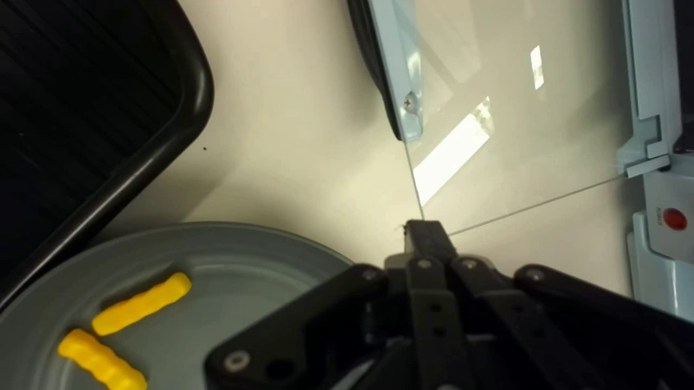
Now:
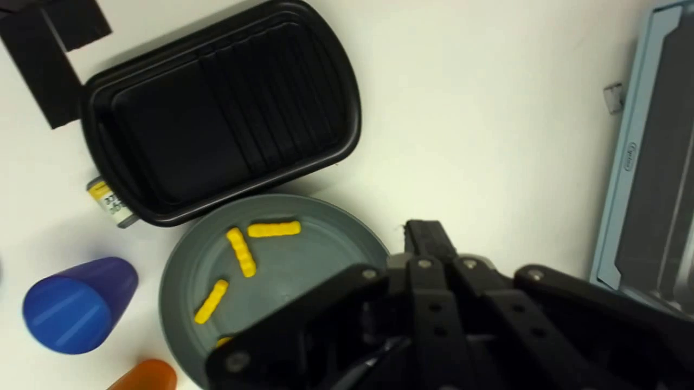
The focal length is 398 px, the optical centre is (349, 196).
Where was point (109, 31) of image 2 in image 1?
out of view
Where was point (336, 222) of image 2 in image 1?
[245, 247]
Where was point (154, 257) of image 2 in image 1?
out of view
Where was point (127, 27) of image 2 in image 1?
out of view
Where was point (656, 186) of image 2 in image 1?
out of view
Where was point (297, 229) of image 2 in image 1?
[183, 288]
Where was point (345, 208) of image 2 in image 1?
[254, 216]
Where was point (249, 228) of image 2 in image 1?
[96, 323]
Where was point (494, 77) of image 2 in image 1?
out of view
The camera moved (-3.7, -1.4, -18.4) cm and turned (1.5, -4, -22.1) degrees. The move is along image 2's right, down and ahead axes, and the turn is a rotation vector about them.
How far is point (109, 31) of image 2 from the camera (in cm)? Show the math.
Same point in image 1: out of view, so can't triangulate
Estimated depth ≈ 38.1 cm
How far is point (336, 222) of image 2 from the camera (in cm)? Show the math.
Same point in image 1: (245, 247)
Lens distortion: small
With the camera's turn undone = (245, 247) rotated by (-1.5, 4, 22.1) degrees = (260, 219)
Parallax in x = 260 - 336 = -76 px
Pixels from centre = 260 - 349 = -89 px
Depth = (focal length · move right - pixels from centre · move ahead) / parallax = (398 · (-3.7) - (-89) · (-18.4)) / (-76) = (-1472.6 - 1637.6) / (-76) = -3110.2 / (-76) = 40.9 cm
